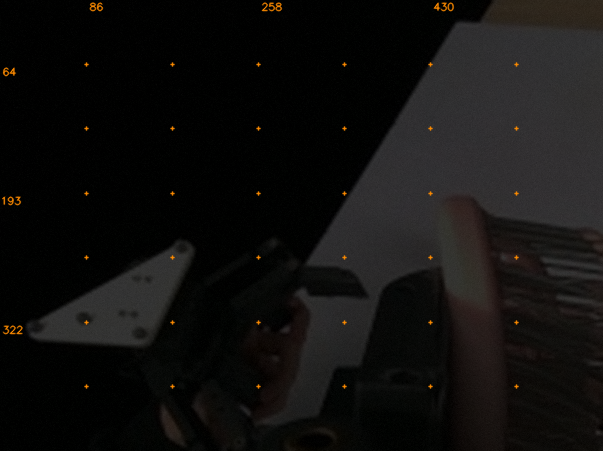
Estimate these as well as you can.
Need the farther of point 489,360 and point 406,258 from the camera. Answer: point 406,258
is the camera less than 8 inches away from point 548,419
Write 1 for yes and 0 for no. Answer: 1
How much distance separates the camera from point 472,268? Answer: about 3.9 inches
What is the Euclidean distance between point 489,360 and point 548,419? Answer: about 0.8 inches
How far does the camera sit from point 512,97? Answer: about 23.2 inches
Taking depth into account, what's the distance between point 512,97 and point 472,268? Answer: about 20.7 inches
